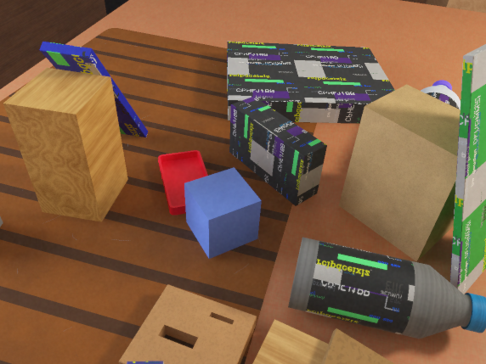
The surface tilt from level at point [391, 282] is 21 deg.
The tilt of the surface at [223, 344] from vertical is 90 deg.
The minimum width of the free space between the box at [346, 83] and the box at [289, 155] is 51 millimetres.
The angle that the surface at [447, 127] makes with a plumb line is 90 deg.
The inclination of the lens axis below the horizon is 42 deg.
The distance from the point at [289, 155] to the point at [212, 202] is 102 millimetres.
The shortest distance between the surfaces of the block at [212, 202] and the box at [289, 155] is 55 millimetres.
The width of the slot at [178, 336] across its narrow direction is 10 millimetres.
